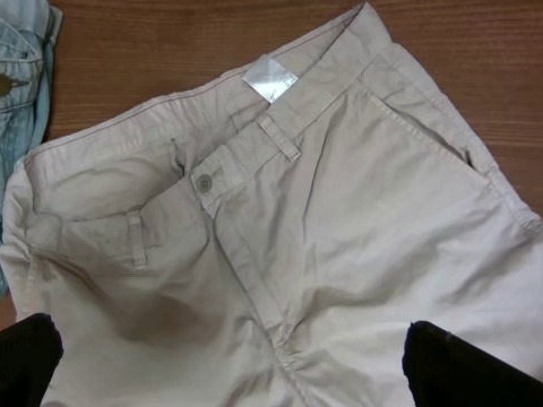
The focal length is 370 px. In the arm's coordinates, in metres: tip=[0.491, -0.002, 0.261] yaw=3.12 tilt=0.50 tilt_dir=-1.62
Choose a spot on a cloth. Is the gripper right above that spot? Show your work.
Cloth: pixel (242, 231)
Where the gripper would land: (227, 250)
Error right in the picture ≈ 0.015 m
Error up in the picture ≈ 0.019 m
Picture right, in the arm's axes = (cos(yaw), sin(yaw)) = (cos(3.12), sin(3.12)) = (-1.000, 0.022)
Picture up, in the arm's axes = (-sin(yaw), cos(yaw)) = (-0.022, -1.000)
Move = error right × picture right + error up × picture up = 0.015 × (-1.000, 0.022) + 0.019 × (-0.022, -1.000) = (-0.015, -0.019) m
Goal = tip + move = (0.491, -0.002) + (-0.015, -0.019) = (0.476, -0.021) m
Length of the move = √((-0.015)² + (-0.019)²) = 0.024 m
Lined up (within 0.02 m)? 0.024 ≥ 0.02, so no
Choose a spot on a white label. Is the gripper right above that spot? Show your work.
White label: pixel (267, 75)
Where the gripper would land: (227, 250)
Error right in the picture ≈ 0.038 m
Error up in the picture ≈ 0.175 m
Picture right, in the arm's axes = (cos(yaw), sin(yaw)) = (cos(3.12), sin(3.12)) = (-1.000, 0.022)
Picture up, in the arm's axes = (-sin(yaw), cos(yaw)) = (-0.022, -1.000)
Move = error right × picture right + error up × picture up = 0.038 × (-1.000, 0.022) + 0.175 × (-0.022, -1.000) = (-0.042, -0.174) m
Goal = tip + move = (0.491, -0.002) + (-0.042, -0.174) = (0.449, -0.176) m
Length of the move = √((-0.042)² + (-0.174)²) = 0.179 m
Lined up (within 0.02 m)? 0.179 ≥ 0.02, so no
